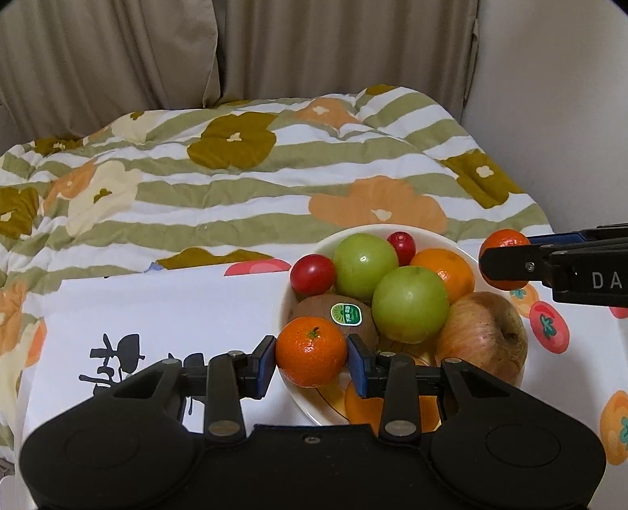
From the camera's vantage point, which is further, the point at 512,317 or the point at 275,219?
the point at 275,219

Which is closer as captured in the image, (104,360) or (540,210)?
(104,360)

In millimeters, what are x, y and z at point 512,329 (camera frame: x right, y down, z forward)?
(132, 47, 163)

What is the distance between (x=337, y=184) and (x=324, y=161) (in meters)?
0.07

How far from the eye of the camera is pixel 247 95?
106.3 cm

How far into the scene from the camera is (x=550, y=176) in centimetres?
73.3

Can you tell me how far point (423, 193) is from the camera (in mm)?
632

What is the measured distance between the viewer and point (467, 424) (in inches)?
2.20

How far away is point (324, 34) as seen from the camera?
0.92 meters

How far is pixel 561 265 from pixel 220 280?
264mm

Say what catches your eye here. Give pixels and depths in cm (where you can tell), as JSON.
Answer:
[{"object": "small mandarin", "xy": [311, 351], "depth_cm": 12.9}, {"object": "sticker", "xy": [337, 315]}, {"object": "large russet apple", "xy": [483, 339], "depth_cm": 15.6}, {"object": "white bowl", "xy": [295, 391]}]

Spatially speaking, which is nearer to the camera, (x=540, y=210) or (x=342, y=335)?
(x=342, y=335)

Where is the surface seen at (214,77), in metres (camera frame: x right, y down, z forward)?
(-0.344, -0.626, 0.871)

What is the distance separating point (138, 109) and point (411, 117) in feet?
3.40

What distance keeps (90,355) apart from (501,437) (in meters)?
0.30

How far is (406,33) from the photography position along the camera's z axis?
3.038 ft

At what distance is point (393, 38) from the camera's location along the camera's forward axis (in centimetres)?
94.4

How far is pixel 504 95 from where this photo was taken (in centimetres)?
85.3
